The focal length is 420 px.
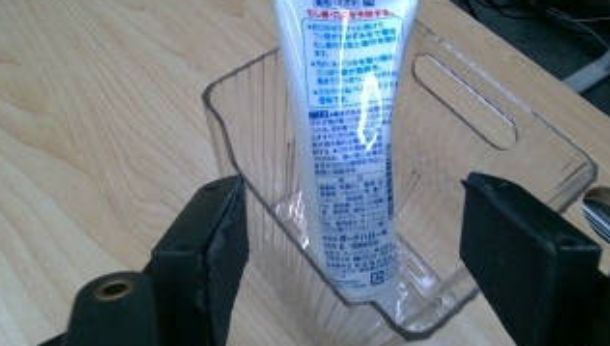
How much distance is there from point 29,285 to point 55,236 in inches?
1.03

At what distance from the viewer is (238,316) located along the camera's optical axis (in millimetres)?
211

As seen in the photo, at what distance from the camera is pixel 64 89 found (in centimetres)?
28.0

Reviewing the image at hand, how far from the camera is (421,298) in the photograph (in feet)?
0.722

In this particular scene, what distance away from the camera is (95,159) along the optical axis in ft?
0.830

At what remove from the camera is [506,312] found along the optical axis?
80 mm

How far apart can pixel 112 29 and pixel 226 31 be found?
0.273 ft

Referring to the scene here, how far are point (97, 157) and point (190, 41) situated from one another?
0.118 meters

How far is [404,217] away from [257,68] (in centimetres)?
12.7

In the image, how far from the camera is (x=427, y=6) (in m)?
0.383

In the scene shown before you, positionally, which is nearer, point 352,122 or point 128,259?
point 352,122

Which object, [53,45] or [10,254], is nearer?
[10,254]

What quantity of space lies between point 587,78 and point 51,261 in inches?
66.80

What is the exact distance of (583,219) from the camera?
0.266 meters

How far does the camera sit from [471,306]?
8.90 inches

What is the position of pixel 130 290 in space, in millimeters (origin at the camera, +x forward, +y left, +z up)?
(64, 26, -18)

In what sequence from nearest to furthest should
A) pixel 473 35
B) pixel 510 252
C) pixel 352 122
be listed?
pixel 510 252
pixel 352 122
pixel 473 35

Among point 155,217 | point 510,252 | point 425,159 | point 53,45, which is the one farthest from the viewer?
point 53,45

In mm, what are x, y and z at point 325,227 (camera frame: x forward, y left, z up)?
(156, -8, -20)

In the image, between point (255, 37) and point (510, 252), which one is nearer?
point (510, 252)

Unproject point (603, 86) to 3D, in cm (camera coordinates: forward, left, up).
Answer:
(147.0, -108.4, 31.6)

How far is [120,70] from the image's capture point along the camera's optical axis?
29.6 cm
